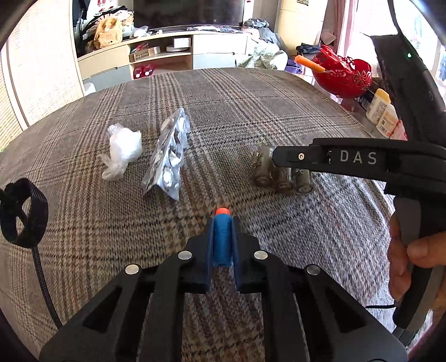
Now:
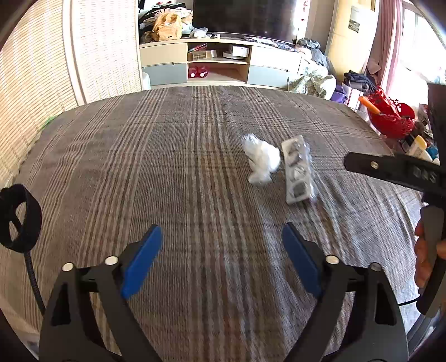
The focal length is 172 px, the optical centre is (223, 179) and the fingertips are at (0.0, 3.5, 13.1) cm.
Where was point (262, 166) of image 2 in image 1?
[114, 160]
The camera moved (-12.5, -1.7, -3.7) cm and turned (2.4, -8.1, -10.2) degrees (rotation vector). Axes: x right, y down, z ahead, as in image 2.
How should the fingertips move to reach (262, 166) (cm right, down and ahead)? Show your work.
Match in image 1: (114, 160)
Lens distortion: too large to triangulate
Depth ≈ 18.6 cm
Right of the camera = (x − centre x) × depth / focal length = (262 − 223) × 18.6 / 172 = 4.2 cm
Down from the camera = (y − centre y) × depth / focal length = (166 − 179) × 18.6 / 172 = -1.4 cm
From the fingertips = (right, down, depth) − fingertips = (4.2, -1.4, 18.6) − (0.0, 3.5, 13.1) = (4.2, -4.9, 5.5) cm
Between the fingers? no
